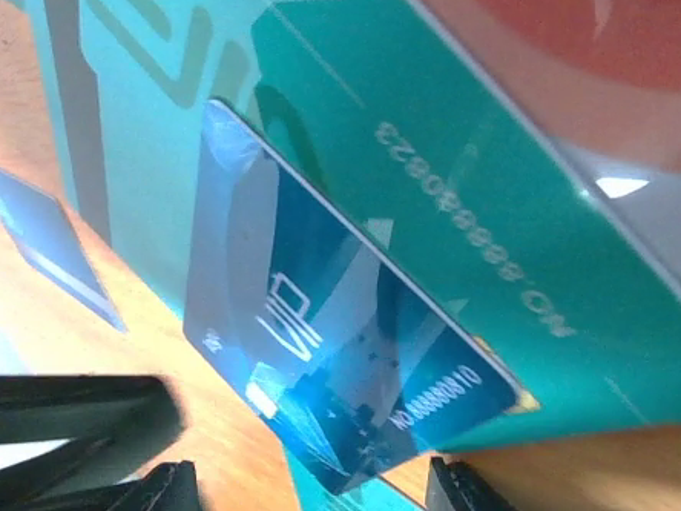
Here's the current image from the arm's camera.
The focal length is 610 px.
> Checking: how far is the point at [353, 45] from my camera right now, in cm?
5.7 centimetres.
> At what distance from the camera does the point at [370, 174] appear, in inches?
2.6 inches.
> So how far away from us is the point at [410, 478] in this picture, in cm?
10.6 centimetres.
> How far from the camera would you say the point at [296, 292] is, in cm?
9.3 centimetres.
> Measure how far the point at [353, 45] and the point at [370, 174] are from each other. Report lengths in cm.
1.4 centimetres.
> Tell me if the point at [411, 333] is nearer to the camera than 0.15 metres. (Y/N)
Y.
